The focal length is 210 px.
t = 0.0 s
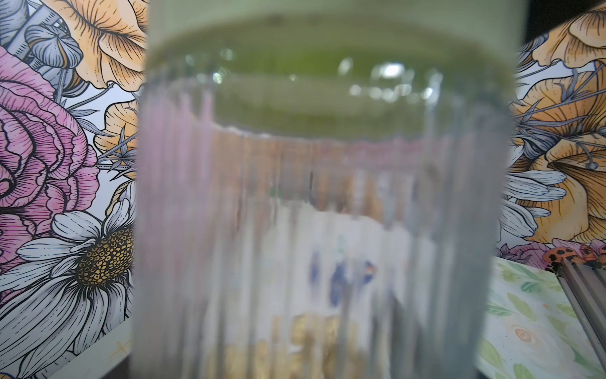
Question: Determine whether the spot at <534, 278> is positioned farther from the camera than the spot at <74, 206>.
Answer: yes

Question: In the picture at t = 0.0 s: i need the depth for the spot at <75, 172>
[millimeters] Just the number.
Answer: 326

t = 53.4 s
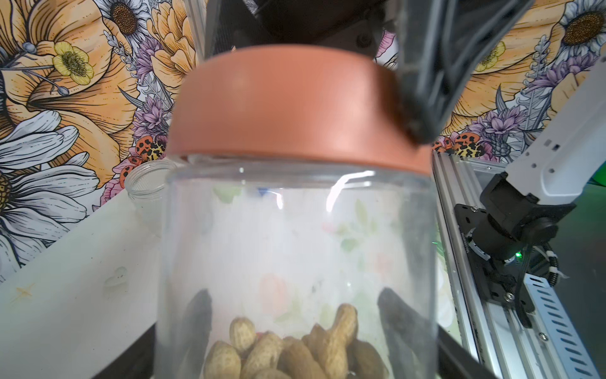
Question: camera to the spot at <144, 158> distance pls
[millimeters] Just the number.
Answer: 565

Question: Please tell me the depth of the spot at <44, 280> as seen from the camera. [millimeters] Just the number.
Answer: 354

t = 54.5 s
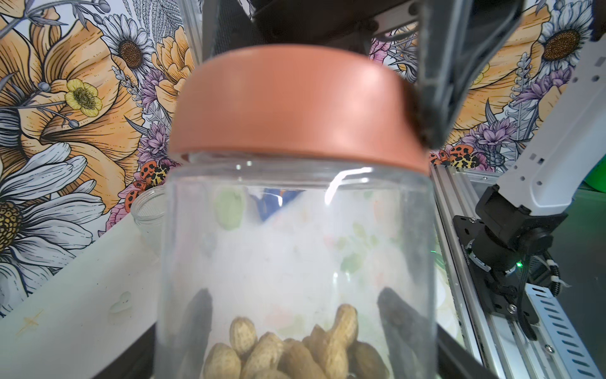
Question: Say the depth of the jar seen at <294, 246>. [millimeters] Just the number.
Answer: 56

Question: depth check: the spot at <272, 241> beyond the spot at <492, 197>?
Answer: no

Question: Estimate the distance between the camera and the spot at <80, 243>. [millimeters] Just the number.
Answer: 449

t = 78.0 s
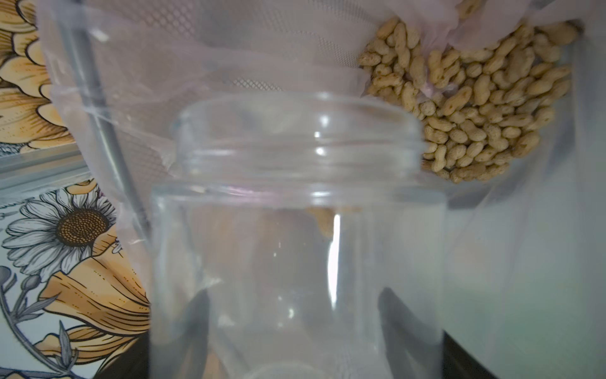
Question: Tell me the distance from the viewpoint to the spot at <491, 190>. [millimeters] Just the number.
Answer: 245

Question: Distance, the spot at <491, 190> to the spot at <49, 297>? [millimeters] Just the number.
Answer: 535

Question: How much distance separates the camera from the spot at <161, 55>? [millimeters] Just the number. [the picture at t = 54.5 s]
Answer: 557

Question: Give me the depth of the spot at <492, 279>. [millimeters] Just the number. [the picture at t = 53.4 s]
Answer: 348

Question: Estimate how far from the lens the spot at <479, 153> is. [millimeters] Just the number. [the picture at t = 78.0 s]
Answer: 233

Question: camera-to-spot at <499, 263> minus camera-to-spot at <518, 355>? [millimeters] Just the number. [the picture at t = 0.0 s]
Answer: 167

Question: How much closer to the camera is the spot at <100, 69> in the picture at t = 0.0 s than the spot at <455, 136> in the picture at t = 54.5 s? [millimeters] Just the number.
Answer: 262

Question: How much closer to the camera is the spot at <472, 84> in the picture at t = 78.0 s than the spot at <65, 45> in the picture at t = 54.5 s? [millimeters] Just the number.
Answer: 159

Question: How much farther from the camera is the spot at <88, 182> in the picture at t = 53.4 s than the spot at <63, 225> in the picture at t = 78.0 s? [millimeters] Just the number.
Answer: 157

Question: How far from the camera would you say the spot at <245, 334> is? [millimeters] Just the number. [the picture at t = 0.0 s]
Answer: 68

